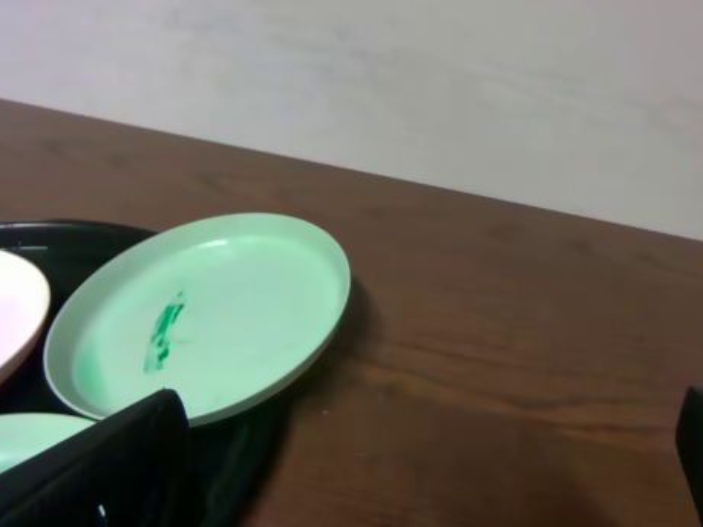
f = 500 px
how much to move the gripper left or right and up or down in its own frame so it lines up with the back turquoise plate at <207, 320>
To line the gripper up with the back turquoise plate at <207, 320> in its own frame, it should move 0.143m to the left and 0.107m down.
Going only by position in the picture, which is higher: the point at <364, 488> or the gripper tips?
In the picture, the gripper tips appear higher than the point at <364, 488>.
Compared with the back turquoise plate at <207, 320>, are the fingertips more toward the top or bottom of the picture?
The fingertips are closer to the bottom edge than the back turquoise plate at <207, 320>.
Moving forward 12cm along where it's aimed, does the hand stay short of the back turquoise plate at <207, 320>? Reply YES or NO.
YES
